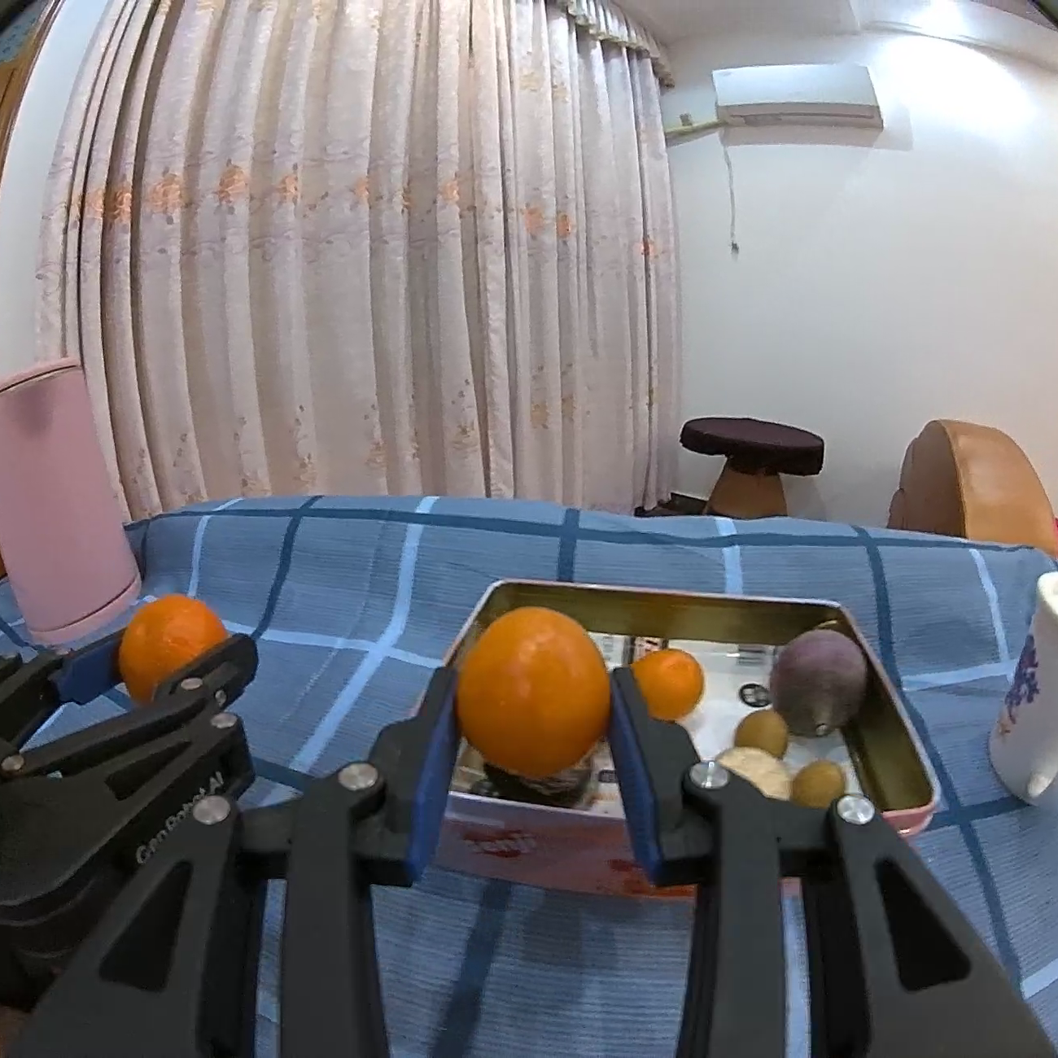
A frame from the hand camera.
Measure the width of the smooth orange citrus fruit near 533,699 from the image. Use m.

Looks like 0.035 meters.

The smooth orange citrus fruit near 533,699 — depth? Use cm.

10.2 centimeters, roughly.

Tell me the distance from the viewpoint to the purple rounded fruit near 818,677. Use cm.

Close to 19.2 centimeters.

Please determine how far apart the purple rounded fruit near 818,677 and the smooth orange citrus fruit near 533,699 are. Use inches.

approx 6.3 inches

